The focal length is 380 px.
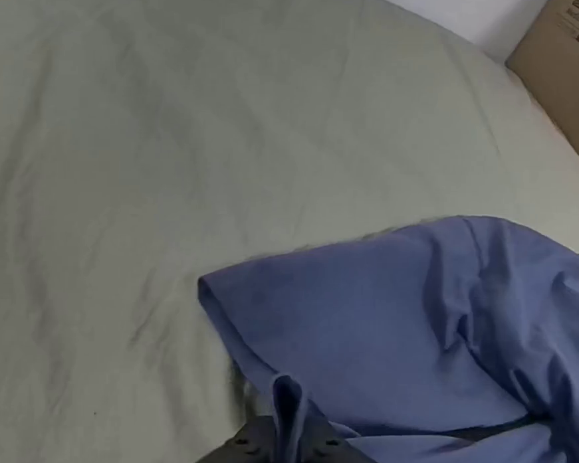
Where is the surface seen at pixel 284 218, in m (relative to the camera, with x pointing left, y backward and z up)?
(0.003, -0.226, 0.008)

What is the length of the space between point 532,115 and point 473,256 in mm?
589

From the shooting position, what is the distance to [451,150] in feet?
1.204

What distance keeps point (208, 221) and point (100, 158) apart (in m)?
0.080

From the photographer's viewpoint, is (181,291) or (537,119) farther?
(537,119)

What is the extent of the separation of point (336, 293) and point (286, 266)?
1.16 inches

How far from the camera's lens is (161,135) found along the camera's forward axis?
23.7 cm

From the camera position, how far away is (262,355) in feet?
0.528

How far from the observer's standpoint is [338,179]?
26.7cm

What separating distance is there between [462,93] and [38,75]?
1.780 feet

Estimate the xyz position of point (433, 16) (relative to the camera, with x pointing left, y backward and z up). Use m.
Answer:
(-0.380, -0.863, 0.579)

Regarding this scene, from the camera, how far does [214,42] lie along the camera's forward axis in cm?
34.5

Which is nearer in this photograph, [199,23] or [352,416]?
[352,416]

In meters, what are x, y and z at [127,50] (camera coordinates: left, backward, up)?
(0.141, -0.292, 0.161)

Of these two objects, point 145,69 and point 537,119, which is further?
point 537,119

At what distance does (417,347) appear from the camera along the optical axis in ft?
0.618

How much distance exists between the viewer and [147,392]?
141mm

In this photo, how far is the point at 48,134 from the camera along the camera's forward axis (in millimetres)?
206

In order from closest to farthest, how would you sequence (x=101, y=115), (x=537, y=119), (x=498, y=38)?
(x=101, y=115) → (x=537, y=119) → (x=498, y=38)

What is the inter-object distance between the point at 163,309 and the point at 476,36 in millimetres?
1105

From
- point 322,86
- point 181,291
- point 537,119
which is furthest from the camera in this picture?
point 537,119

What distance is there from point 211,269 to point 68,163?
0.110 m

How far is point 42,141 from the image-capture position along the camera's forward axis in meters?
0.201
